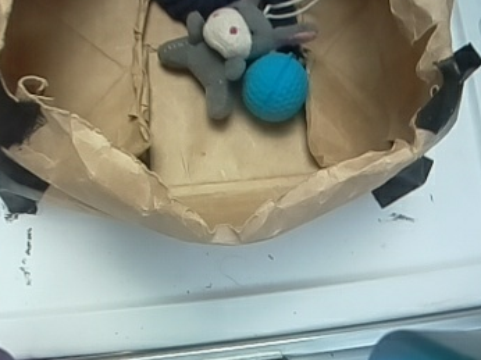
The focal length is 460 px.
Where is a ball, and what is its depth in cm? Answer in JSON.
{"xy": [275, 88], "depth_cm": 26.4}
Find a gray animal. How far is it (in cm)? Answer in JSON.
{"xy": [223, 45], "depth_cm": 25.7}
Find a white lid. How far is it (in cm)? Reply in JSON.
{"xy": [313, 263], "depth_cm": 28.8}
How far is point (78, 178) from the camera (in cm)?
17.5
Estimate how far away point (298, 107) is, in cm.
27.5
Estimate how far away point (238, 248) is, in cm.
29.0
